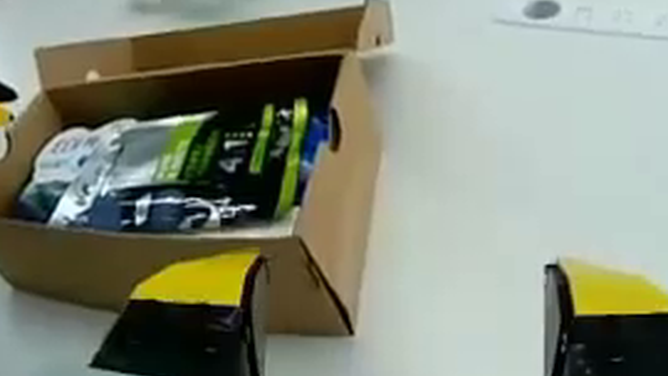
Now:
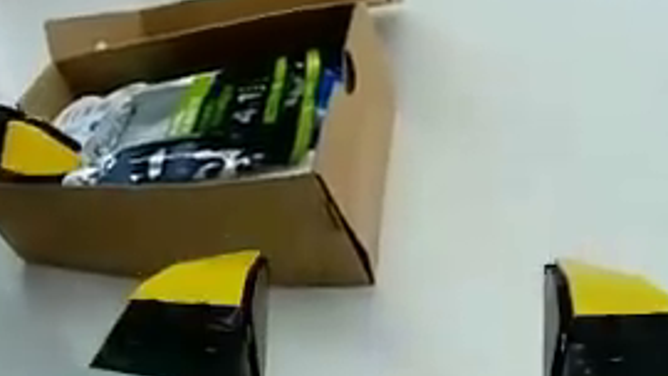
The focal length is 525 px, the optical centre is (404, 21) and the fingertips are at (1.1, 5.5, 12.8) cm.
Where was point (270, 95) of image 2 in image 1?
[257, 143]
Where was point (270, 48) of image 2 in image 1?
[258, 91]
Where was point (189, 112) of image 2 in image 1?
[176, 156]
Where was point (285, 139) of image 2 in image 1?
[270, 192]
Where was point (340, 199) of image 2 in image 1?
[322, 260]
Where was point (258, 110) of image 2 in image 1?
[244, 158]
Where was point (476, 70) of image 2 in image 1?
[463, 118]
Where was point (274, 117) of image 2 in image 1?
[259, 168]
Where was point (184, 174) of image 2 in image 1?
[170, 223]
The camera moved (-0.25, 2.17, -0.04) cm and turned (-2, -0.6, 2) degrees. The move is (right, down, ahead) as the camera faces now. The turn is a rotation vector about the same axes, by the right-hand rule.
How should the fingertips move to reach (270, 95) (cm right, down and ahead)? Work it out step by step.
In image 1: (257, 143)
Lens distortion: too large to triangulate
Estimated depth ≈ 31.2 cm
Right of the camera ≈ -8.2 cm
Down from the camera ≈ 4.5 cm
Offset = (right, down, depth) - fingertips = (-8.2, 4.5, 31.2) - (1.1, 5.5, 12.8) = (-9.3, -1.0, 18.4) cm
Is that point where the fingertips would close? no
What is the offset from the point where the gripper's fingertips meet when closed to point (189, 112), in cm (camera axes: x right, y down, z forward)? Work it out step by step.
In image 1: (176, 156)
Lens distortion: too large to triangulate
Estimated depth ≈ 30.5 cm
Right of the camera ≈ -13.5 cm
Down from the camera ≈ 5.7 cm
Offset = (right, down, depth) - fingertips = (-13.5, 5.7, 30.5) - (1.1, 5.5, 12.8) = (-14.6, 0.2, 17.7) cm
Is that point where the fingertips would close? no
